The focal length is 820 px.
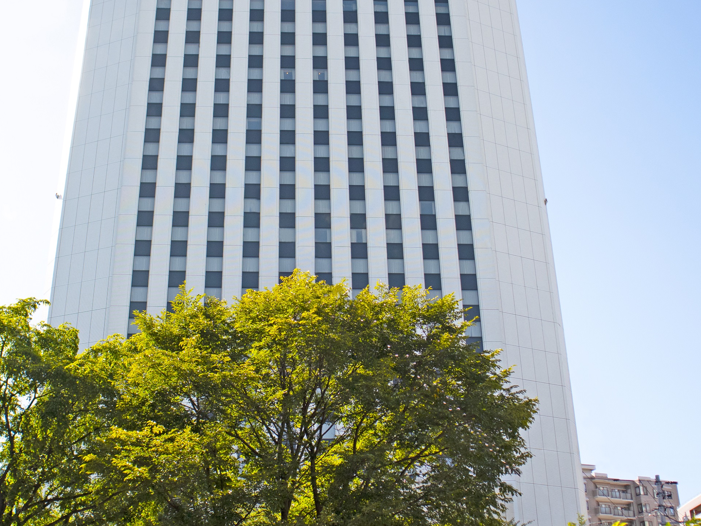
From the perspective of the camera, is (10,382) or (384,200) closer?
(10,382)

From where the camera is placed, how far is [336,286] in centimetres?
2354

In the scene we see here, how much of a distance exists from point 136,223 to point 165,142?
22.9 feet

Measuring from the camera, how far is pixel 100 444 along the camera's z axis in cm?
2098

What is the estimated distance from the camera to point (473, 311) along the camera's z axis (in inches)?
2213

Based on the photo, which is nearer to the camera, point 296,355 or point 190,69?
point 296,355

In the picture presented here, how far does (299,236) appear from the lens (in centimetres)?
5715

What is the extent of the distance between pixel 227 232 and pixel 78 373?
33138 millimetres

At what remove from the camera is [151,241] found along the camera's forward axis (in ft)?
186

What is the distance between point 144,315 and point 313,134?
3786cm

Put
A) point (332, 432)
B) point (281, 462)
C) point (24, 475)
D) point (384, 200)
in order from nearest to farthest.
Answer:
point (281, 462), point (24, 475), point (332, 432), point (384, 200)

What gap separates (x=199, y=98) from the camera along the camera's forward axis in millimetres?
61400

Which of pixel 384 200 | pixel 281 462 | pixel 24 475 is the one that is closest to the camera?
pixel 281 462

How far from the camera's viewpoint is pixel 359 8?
213ft

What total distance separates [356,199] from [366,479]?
40.1 m

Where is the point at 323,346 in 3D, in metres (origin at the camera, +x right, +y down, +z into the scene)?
(-0.69, 2.06, 20.55)

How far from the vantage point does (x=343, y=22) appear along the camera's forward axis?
64.5 m

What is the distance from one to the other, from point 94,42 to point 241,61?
12.6 meters

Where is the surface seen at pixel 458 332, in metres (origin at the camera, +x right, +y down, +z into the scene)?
(2.97, 1.91, 23.18)

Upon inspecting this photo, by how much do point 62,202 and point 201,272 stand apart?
13.0m

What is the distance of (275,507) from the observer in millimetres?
19435

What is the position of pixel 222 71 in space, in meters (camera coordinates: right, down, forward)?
(-9.93, -14.80, 62.28)

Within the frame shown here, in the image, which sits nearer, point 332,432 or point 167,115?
point 332,432
